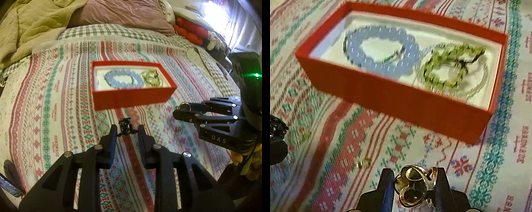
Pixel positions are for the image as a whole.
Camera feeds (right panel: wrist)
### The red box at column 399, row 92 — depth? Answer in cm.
15.6 cm

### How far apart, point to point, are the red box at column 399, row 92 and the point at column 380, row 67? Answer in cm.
3.8 cm

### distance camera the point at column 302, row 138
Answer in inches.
7.7 in

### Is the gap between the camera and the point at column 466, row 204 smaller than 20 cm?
yep

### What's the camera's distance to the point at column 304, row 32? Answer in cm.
27.9 cm

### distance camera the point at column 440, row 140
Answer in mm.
180 mm

